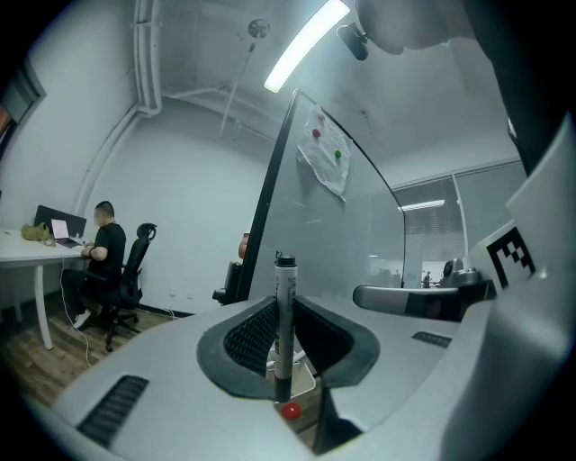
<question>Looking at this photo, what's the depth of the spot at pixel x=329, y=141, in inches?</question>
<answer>I'd say 14.9 inches.</answer>
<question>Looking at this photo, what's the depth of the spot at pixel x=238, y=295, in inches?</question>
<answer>I'd say 7.7 inches.</answer>
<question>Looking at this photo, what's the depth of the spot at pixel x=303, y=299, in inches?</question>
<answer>I'd say 3.9 inches.</answer>
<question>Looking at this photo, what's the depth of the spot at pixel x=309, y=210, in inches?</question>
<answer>I'd say 11.8 inches.</answer>
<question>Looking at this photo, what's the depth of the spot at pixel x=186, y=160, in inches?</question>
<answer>I'd say 66.1 inches.</answer>
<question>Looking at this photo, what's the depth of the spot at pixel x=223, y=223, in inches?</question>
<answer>I'd say 78.8 inches.</answer>
